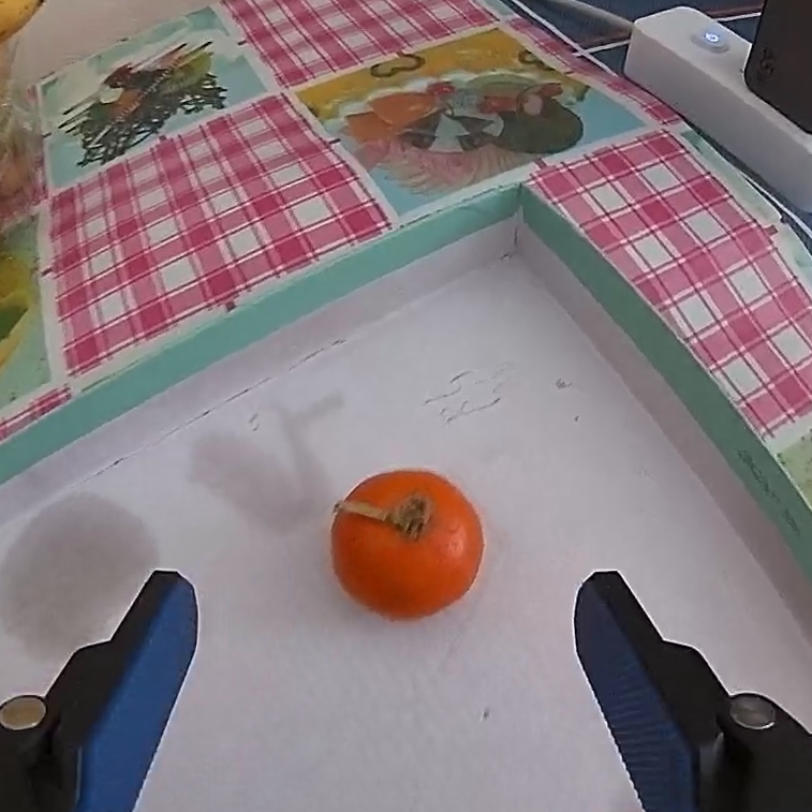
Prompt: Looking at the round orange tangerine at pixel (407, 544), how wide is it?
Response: 1.4 inches

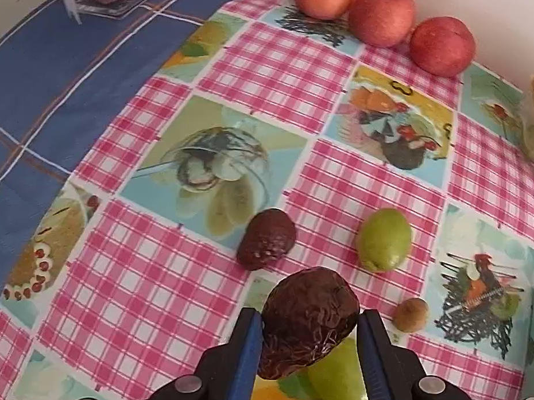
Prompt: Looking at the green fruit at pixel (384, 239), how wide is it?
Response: 1.7 inches

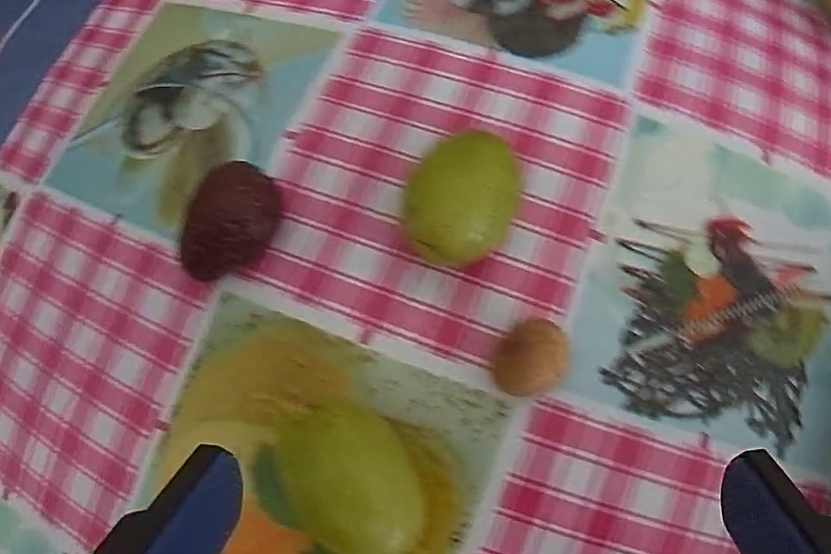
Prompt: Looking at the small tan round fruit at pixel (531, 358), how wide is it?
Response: 1.1 inches

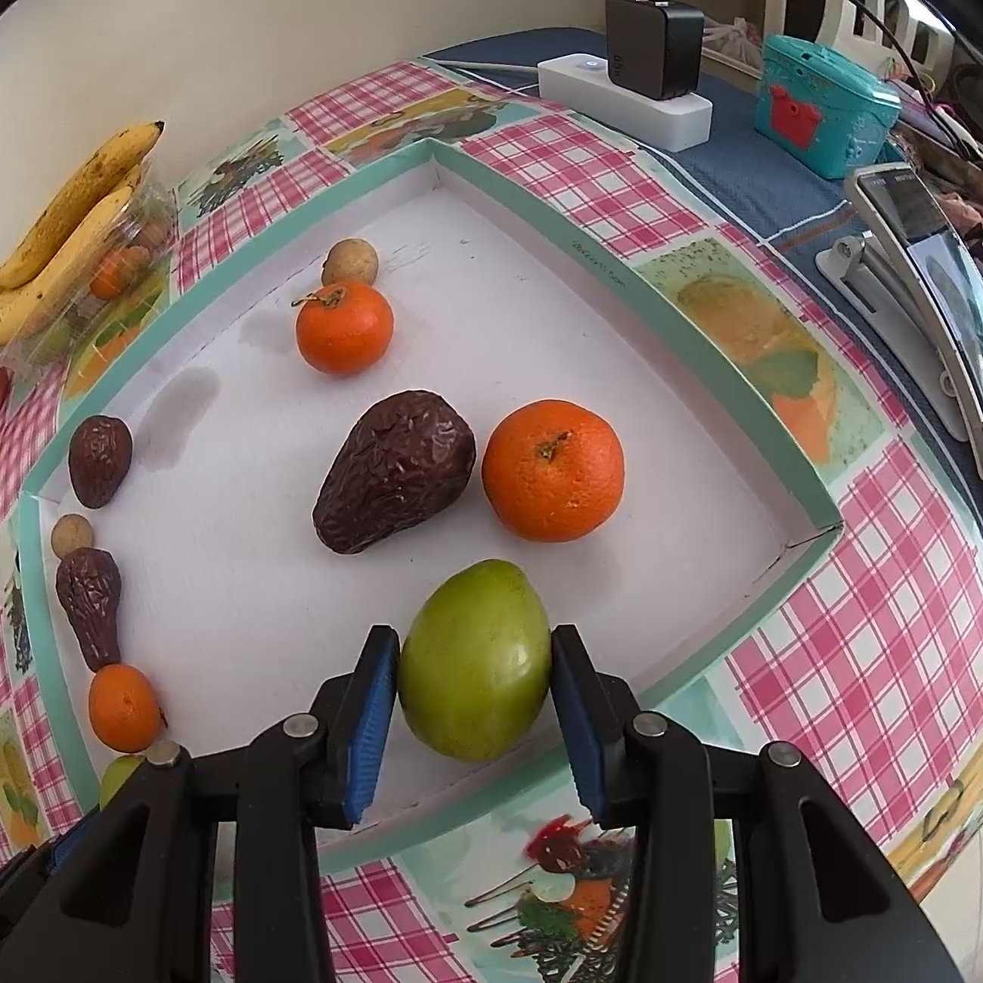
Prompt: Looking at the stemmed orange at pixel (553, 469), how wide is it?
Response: 1.5 inches

